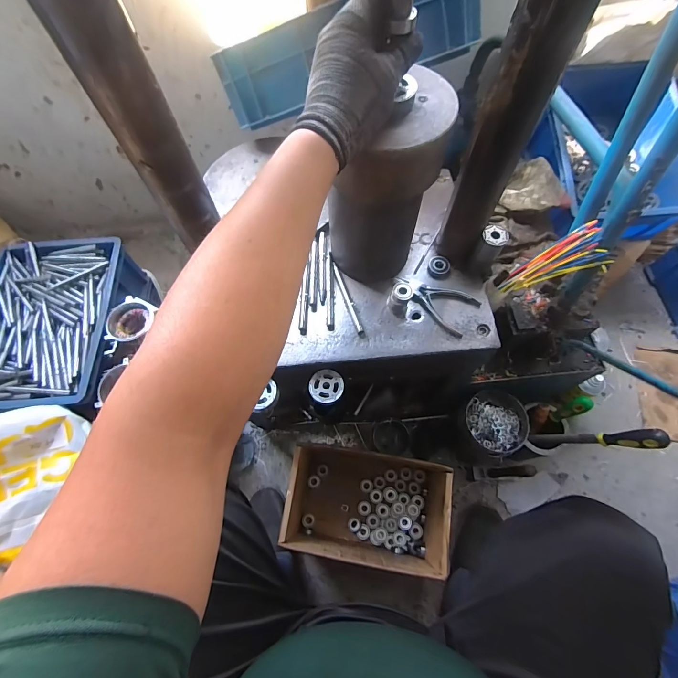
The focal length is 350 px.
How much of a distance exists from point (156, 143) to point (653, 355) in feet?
4.248

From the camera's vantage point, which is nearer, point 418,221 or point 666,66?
point 666,66

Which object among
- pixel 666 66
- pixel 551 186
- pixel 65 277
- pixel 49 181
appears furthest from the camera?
pixel 49 181

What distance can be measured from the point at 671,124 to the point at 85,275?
102.3cm

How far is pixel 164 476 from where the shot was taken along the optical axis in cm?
18.9

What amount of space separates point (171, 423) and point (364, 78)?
0.980ft

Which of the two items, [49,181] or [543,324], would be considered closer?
[543,324]

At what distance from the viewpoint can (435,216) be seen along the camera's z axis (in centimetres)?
62.7

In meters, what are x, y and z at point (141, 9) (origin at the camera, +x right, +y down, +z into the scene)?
(-0.404, -0.673, 0.713)

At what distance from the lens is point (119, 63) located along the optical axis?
0.301m

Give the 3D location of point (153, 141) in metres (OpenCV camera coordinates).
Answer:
(-0.195, -0.208, 0.367)

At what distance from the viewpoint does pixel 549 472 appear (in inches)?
33.55

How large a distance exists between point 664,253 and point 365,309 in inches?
42.61

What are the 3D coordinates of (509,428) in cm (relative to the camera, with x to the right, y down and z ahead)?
(35.4, 18.5, 72.6)

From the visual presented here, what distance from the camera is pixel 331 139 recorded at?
28.6 centimetres

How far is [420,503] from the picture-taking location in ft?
2.623

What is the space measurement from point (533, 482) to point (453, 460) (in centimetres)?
19.4

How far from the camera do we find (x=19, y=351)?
28.77 inches

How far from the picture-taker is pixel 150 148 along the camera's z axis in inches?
14.58

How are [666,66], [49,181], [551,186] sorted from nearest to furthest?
[666,66] → [551,186] → [49,181]

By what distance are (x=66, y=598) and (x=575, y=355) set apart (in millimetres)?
823

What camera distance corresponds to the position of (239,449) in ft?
2.903
